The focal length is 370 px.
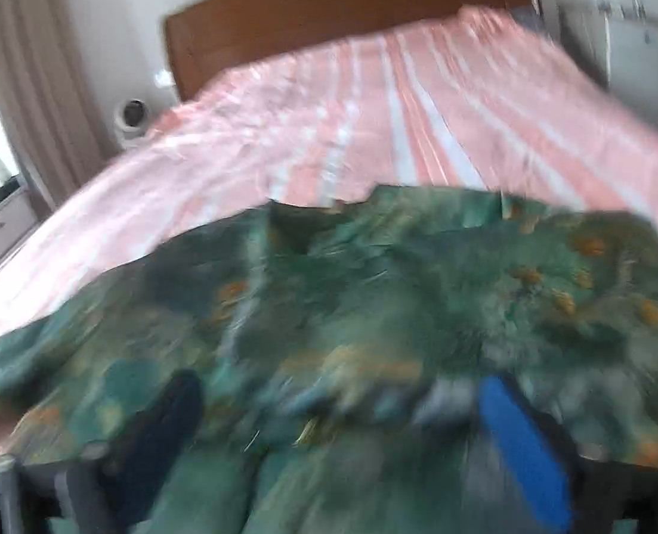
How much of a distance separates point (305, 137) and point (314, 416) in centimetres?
67.5

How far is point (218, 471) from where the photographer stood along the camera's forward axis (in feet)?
0.64

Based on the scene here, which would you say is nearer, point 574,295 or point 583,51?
point 574,295

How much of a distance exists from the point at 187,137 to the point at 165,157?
0.17m

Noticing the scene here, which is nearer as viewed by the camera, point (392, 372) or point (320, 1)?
point (392, 372)

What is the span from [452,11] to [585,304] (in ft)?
5.53

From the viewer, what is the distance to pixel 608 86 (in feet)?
3.54

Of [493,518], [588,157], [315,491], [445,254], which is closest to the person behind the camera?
[493,518]

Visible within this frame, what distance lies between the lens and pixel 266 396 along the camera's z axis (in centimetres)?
23.1

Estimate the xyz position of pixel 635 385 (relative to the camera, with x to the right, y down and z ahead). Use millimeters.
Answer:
(180, 69, 149)

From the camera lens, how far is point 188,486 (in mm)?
186

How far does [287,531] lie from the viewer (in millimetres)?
155

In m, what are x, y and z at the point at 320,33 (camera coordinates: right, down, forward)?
(-0.050, -1.092, 1.446)

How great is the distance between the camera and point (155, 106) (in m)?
1.87

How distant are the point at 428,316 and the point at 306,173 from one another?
418 millimetres

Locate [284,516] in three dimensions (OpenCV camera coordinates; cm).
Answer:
(-2.5, 13.6, 16.3)

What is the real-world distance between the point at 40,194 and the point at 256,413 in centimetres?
215.8

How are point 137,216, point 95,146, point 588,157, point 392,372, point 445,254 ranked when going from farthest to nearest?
point 95,146 → point 137,216 → point 588,157 → point 445,254 → point 392,372

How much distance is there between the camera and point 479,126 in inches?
24.91

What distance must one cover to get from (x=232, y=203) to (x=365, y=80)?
2.847 ft

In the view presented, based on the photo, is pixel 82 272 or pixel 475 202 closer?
pixel 475 202

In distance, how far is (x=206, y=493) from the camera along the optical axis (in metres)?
0.18

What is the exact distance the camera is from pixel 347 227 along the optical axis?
379 mm
